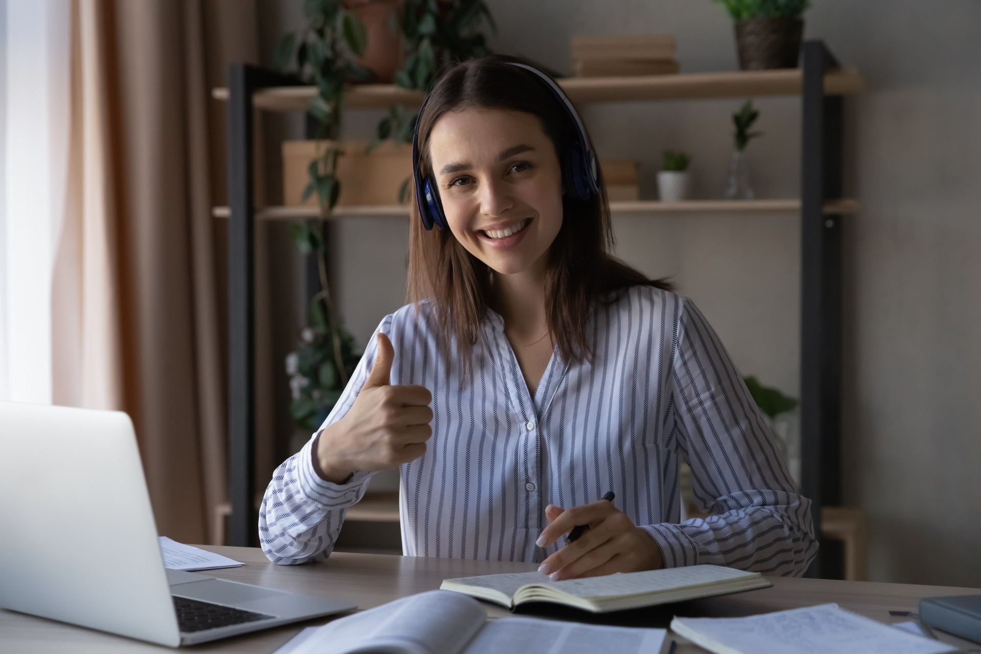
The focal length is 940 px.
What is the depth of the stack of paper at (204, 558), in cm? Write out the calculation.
Endpoints: (158, 537), (242, 566)
Physical span ≈ 11.1 cm
Span in pixels = √((242 − 158)² + (566 − 537)²) = 89 px
Distance = focal length × physical span / span in pixels = 940 × 11.1 / 89 = 117.2 cm
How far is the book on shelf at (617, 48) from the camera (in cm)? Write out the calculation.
Endpoints: (571, 47), (676, 47)
Physical span ≈ 26.2 cm
Span in pixels = 676 − 571 = 105 px
Distance = focal length × physical span / span in pixels = 940 × 26.2 / 105 = 234.6 cm
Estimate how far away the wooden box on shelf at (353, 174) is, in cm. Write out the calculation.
Endpoints: (283, 173), (411, 173)
Physical span ≈ 34.6 cm
Span in pixels = 411 − 283 = 128 px
Distance = focal length × physical span / span in pixels = 940 × 34.6 / 128 = 254.1 cm
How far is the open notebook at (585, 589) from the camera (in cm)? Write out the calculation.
Endpoints: (441, 589), (763, 576)
Physical span ≈ 30.9 cm
Span in pixels = √((763 − 441)² + (589 − 576)²) = 322 px
Distance = focal length × physical span / span in pixels = 940 × 30.9 / 322 = 90.2 cm
